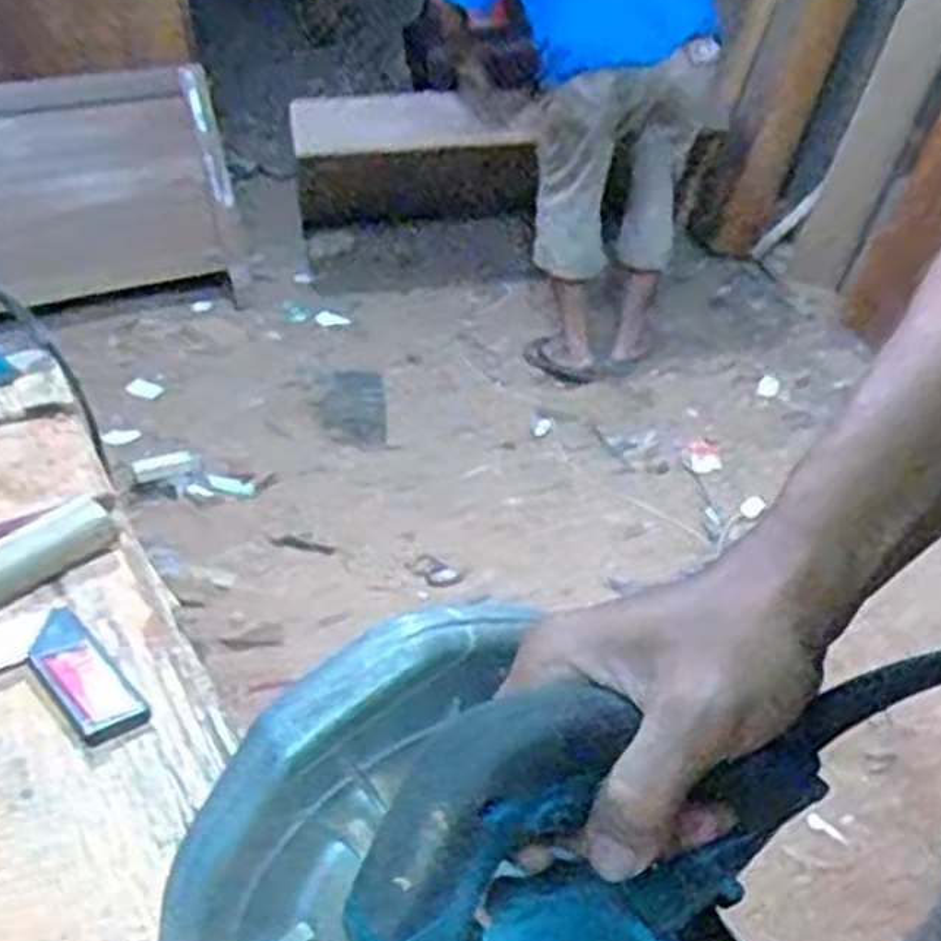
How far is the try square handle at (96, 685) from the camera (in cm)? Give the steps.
Edges: (48, 614), (134, 728)
True size ≈ 9.2 cm
Apparent size = √((134 - 48)² + (728 - 614)²) = 143 px
Focal length ≈ 1160 px
Distance = focal length × true size / apparent size = 1160 × 9.2 / 143 = 74.6 cm
